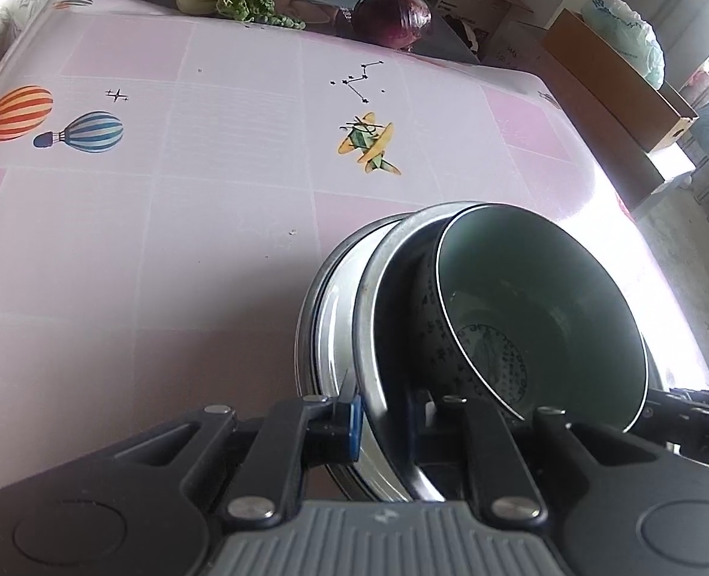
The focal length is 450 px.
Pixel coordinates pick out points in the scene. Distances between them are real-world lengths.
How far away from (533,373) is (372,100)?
0.275 meters

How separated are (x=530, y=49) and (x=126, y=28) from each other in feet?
3.188

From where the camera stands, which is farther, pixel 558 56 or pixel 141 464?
pixel 558 56

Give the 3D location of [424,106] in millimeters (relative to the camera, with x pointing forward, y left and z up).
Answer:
(395, -64, 171)

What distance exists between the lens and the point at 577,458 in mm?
69

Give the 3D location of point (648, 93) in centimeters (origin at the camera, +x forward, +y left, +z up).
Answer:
(75.6, -63.8, 42.4)

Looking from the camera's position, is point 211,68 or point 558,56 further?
point 558,56

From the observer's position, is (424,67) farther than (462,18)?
No

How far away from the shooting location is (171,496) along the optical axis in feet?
0.202

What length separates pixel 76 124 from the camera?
0.252 metres

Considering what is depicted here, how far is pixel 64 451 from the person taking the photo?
0.160 metres

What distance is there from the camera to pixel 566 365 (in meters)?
0.197

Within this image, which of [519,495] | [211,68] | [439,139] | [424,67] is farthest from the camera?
[424,67]

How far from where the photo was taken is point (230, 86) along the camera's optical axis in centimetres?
31.8

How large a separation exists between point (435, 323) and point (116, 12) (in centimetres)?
44.2

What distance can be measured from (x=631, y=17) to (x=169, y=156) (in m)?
1.122

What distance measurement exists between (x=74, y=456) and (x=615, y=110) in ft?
3.573

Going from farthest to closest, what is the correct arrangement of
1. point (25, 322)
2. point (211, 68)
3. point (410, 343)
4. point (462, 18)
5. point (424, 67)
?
point (462, 18) → point (424, 67) → point (211, 68) → point (25, 322) → point (410, 343)

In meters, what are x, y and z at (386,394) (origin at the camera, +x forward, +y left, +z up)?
(0.135, -0.010, -0.033)

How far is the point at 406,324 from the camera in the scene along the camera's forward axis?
0.155m

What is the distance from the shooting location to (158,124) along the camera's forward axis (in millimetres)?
275

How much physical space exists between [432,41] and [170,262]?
572 millimetres

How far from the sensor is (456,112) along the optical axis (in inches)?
16.14
